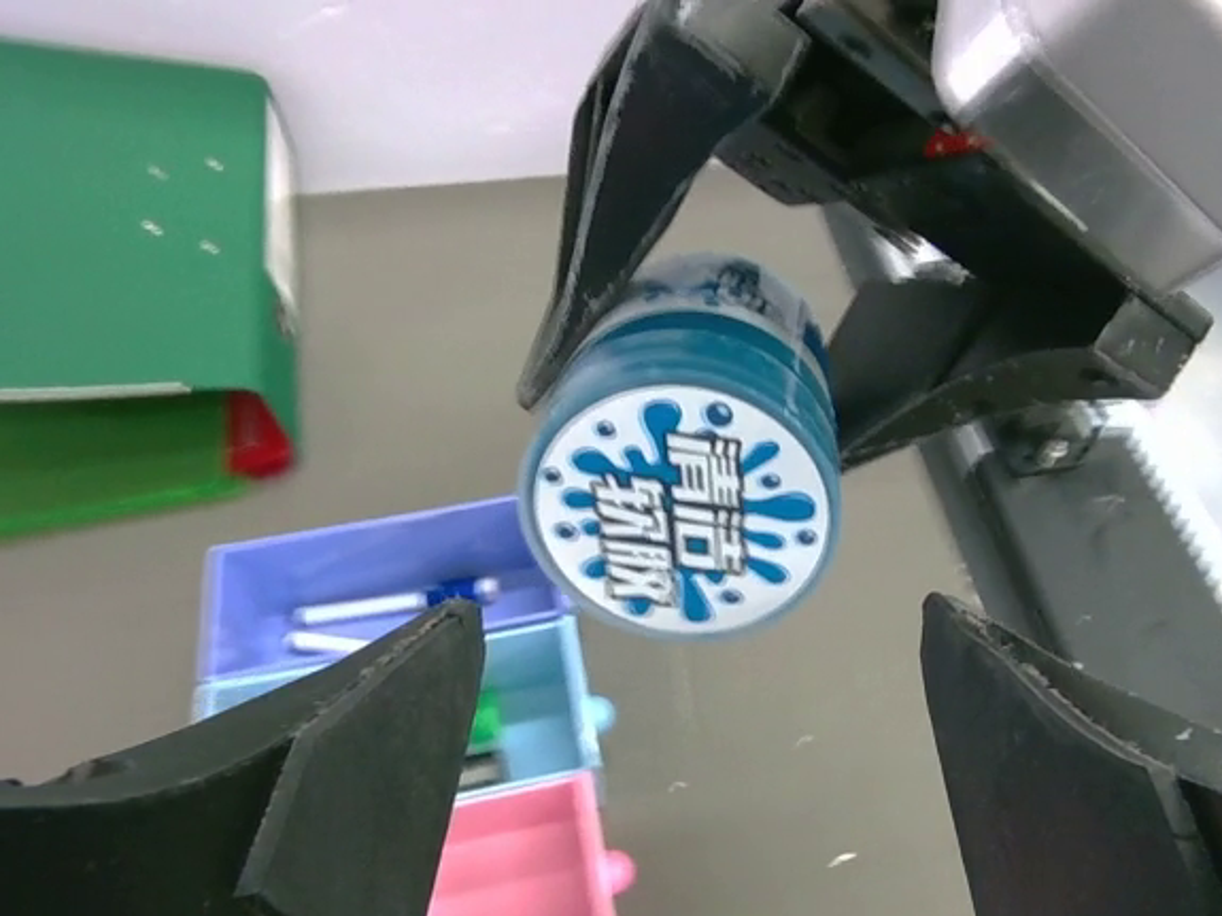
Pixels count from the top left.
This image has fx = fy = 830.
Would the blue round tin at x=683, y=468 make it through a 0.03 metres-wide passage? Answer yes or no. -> no
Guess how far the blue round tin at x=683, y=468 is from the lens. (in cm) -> roughly 15.8 centimetres
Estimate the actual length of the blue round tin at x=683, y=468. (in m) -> roughly 0.087 metres
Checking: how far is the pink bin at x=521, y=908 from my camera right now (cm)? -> roughly 39.1 centimetres
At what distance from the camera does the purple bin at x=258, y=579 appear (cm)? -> roughly 43.2 centimetres
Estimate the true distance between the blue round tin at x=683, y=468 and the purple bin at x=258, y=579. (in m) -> roughly 0.358 metres
